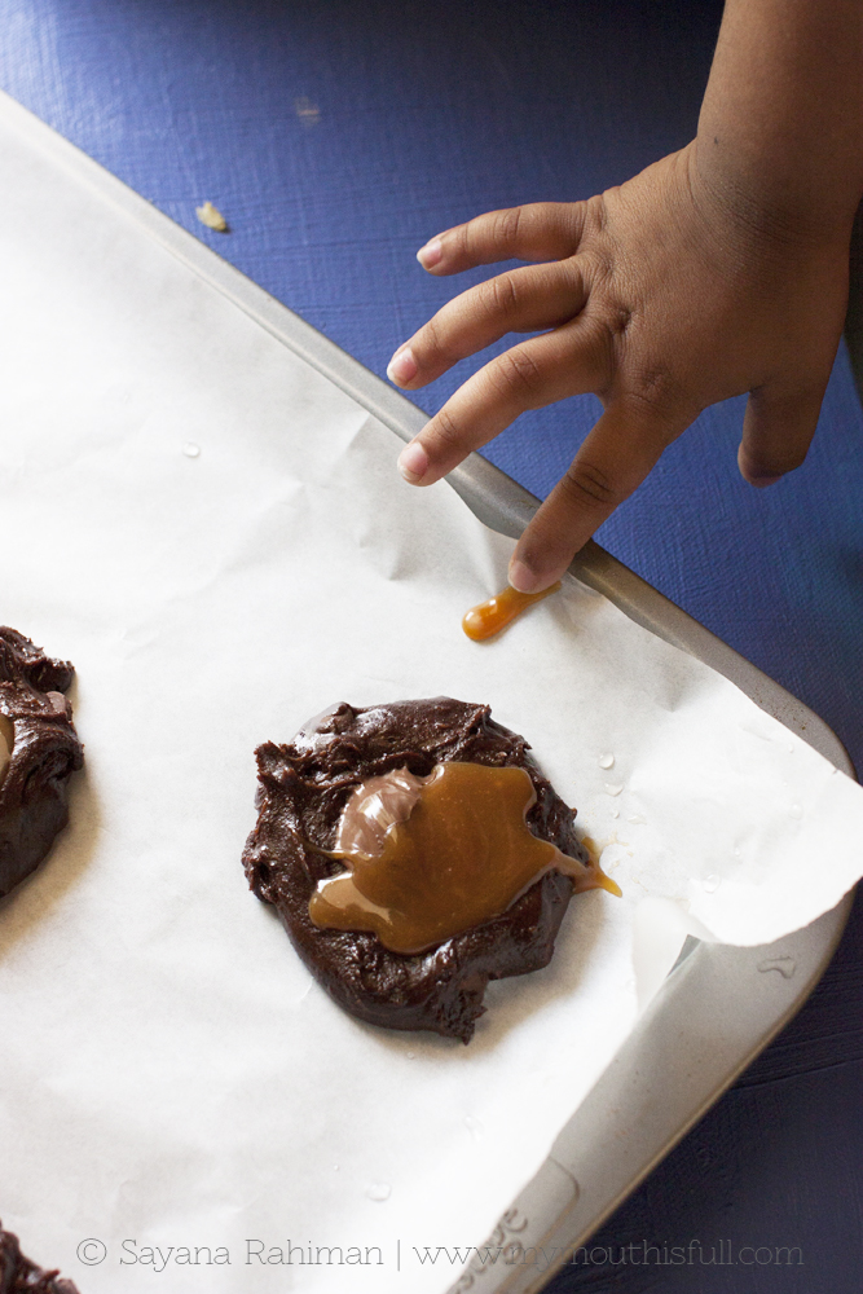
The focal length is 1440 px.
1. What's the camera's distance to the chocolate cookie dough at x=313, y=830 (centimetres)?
approximately 32.6cm
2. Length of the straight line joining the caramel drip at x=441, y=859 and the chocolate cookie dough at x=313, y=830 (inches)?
approximately 1.2in
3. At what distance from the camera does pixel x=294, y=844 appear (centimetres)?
approximately 32.3cm
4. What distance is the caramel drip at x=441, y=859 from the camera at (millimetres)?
approximately 315mm
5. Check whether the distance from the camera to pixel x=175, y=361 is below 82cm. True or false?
true
